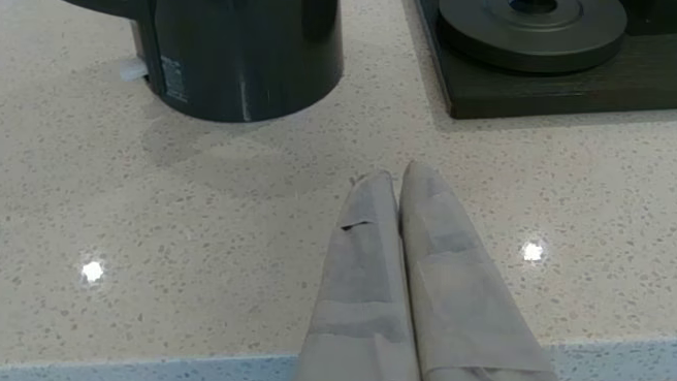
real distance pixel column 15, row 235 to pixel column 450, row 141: 264 millimeters.
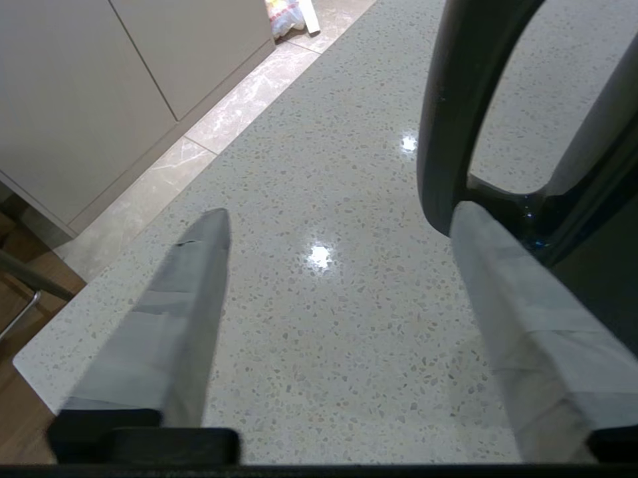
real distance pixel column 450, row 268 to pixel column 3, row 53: 1253 millimeters.
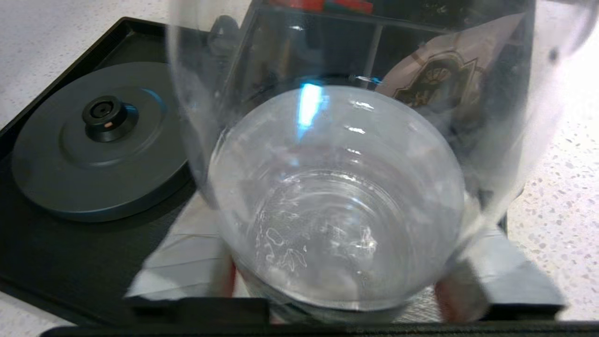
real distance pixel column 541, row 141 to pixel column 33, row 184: 363 millimeters.
